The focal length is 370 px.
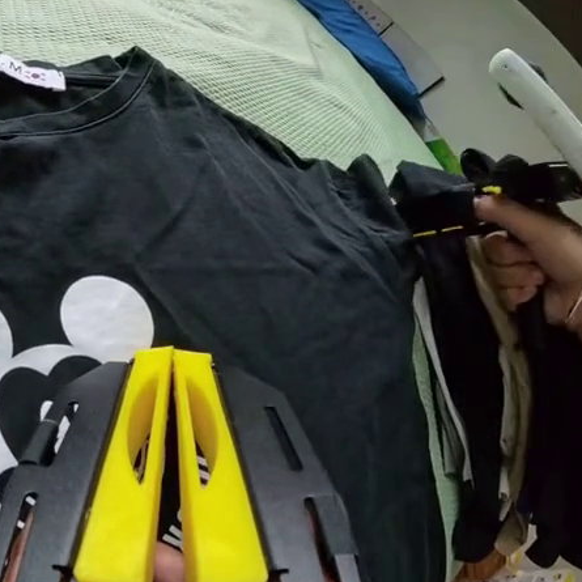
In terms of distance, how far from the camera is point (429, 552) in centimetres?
28.1

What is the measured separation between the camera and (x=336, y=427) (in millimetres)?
251

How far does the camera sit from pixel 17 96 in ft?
0.568

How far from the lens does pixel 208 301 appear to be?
219 mm

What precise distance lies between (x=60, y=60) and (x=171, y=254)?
0.604ft

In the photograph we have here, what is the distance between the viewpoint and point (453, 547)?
1.055 ft

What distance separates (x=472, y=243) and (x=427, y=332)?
0.106 metres

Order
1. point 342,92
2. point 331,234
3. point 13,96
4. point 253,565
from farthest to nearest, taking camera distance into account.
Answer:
point 342,92 → point 331,234 → point 13,96 → point 253,565

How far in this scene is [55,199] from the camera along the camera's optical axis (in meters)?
0.170

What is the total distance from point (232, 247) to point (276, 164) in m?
0.134

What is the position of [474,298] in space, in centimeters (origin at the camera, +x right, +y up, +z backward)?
(19.6, -0.1, -38.5)

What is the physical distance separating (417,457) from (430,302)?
0.554 feet

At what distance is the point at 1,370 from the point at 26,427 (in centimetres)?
2.7

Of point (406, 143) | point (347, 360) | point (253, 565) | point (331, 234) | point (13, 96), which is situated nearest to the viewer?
point (253, 565)

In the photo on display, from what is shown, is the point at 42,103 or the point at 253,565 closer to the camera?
the point at 253,565

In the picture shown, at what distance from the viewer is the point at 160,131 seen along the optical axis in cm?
25.4

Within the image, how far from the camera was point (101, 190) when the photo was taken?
7.69 inches

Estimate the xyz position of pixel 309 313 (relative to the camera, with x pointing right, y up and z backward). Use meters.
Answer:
(0.014, -0.016, -0.280)

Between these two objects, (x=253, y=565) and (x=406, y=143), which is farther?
(x=406, y=143)

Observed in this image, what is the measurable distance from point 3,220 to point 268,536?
7.00 inches

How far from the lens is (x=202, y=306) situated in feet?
0.701

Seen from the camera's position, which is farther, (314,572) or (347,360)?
(347,360)

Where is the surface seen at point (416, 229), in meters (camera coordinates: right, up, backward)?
(0.142, 0.071, -0.418)
